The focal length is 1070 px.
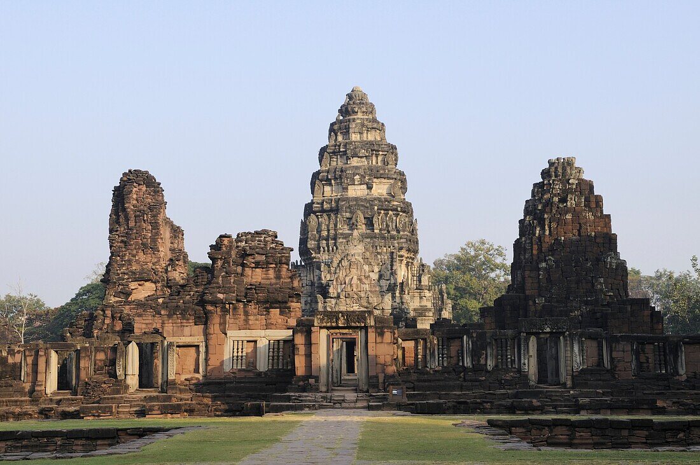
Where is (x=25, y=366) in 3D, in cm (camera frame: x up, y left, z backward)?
(-442, 1066, -3534)

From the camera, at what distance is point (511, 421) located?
20734 mm

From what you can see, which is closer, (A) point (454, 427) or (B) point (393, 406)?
(A) point (454, 427)

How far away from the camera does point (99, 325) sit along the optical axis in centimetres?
4138

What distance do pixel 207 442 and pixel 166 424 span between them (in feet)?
17.3

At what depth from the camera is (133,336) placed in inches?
1356

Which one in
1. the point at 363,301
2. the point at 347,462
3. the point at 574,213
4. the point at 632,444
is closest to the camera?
the point at 347,462

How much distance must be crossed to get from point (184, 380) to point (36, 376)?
5106mm

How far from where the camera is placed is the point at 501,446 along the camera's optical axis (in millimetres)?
17031

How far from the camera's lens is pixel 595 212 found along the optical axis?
41.3 metres

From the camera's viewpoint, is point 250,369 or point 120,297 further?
point 120,297

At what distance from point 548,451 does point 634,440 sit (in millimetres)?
3487

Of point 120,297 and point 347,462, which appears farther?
point 120,297

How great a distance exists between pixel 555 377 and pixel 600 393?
14.3ft

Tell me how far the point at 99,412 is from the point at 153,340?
6.65 m

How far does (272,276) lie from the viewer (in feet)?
118

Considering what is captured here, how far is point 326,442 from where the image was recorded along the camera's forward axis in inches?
705

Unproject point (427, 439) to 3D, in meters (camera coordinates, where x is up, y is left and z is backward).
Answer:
(-3.56, -1.33, -18.42)

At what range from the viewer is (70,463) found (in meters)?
16.0

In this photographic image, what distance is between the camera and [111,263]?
4688cm

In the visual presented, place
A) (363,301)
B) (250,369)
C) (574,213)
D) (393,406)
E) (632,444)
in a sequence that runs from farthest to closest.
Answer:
(363,301), (574,213), (250,369), (393,406), (632,444)

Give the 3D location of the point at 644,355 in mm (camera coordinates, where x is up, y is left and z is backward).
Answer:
(-3909, -9318, -34031)

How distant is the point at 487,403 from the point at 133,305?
50.7 feet
